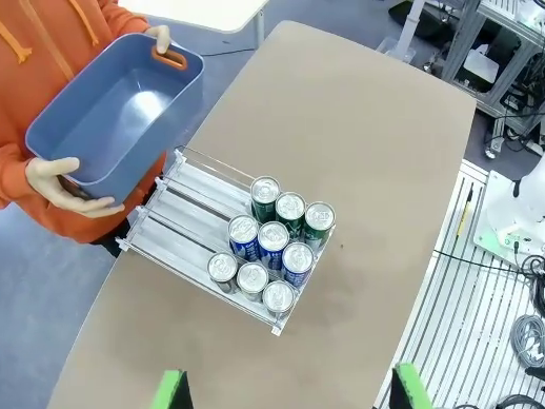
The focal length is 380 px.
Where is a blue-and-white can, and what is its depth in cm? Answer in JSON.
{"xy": [274, 236], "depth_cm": 61.7}
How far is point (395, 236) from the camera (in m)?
0.781
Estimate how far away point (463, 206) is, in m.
0.959
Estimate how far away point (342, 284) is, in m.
0.748
